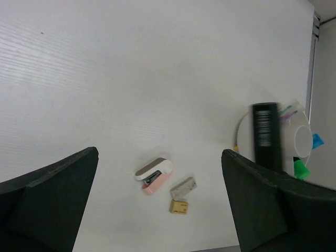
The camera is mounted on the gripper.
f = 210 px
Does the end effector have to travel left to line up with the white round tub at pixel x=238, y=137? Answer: nope
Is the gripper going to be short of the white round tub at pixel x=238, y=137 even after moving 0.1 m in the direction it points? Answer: yep
